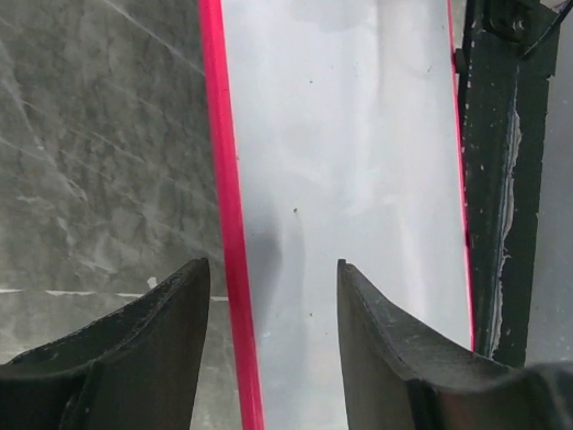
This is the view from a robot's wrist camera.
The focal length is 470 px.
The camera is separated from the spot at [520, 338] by 18.6 in.
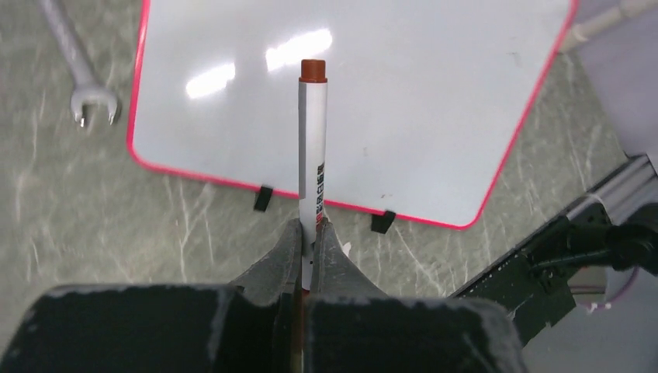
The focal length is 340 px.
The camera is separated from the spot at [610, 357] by 21.1 in.
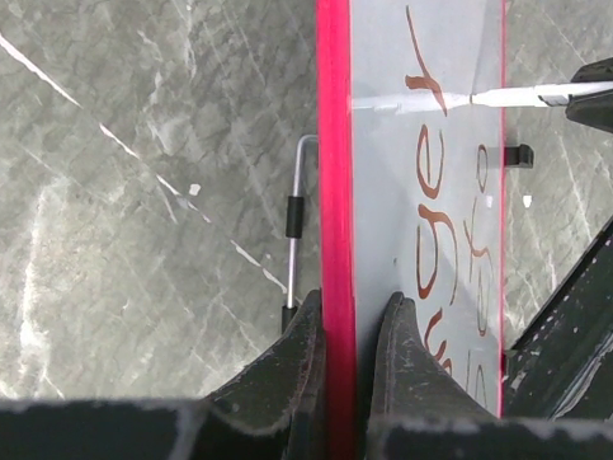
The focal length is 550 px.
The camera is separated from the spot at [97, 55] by 12.7 in.
